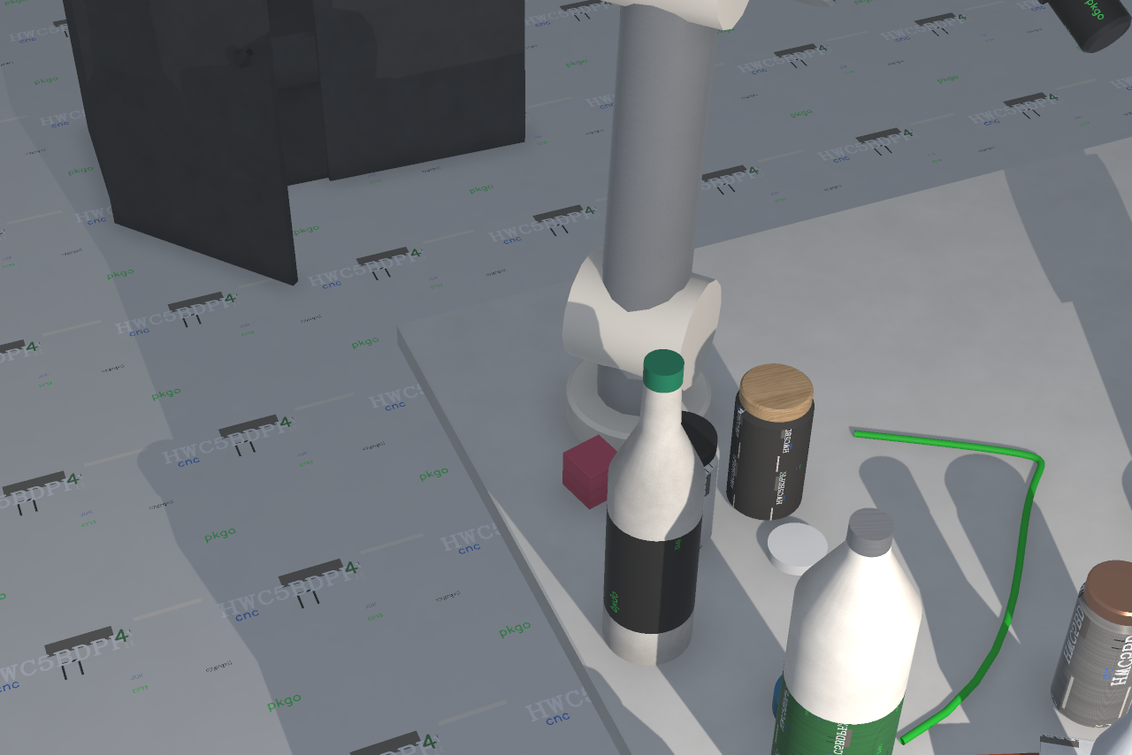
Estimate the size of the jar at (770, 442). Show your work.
Actual size ≈ 14.5 cm
Edge pixels: (763, 519), (778, 363)
Size in pixels = √((778 − 763)² + (519 − 363)²) = 157 px
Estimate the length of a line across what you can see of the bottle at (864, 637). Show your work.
Actual size ≈ 8.5 cm
Edge pixels: (790, 626), (915, 645)
Size in pixels = √((915 − 790)² + (645 − 626)²) = 126 px
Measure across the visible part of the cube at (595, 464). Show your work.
Actual size ≈ 5.5 cm
Edge pixels: (571, 490), (612, 447)
Size in pixels = √((612 − 571)² + (490 − 447)²) = 59 px
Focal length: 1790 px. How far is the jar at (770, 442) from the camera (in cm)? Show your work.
Depth = focal length × actual size ÷ size in pixels = 1790 × 14.5 ÷ 157 = 165.3 cm
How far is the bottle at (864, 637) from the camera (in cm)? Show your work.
Depth = focal length × actual size ÷ size in pixels = 1790 × 8.5 ÷ 126 = 120.8 cm
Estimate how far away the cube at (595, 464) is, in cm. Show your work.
Depth = focal length × actual size ÷ size in pixels = 1790 × 5.5 ÷ 59 = 166.9 cm
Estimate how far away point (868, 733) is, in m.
1.262
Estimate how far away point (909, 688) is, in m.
1.472
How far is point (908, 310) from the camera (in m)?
1.838
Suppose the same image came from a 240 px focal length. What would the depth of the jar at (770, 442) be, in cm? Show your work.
Depth = focal length × actual size ÷ size in pixels = 240 × 14.5 ÷ 157 = 22.2 cm
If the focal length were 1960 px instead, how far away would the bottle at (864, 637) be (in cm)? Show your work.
Depth = focal length × actual size ÷ size in pixels = 1960 × 8.5 ÷ 126 = 132.2 cm
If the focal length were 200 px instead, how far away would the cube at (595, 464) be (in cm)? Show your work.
Depth = focal length × actual size ÷ size in pixels = 200 × 5.5 ÷ 59 = 18.6 cm
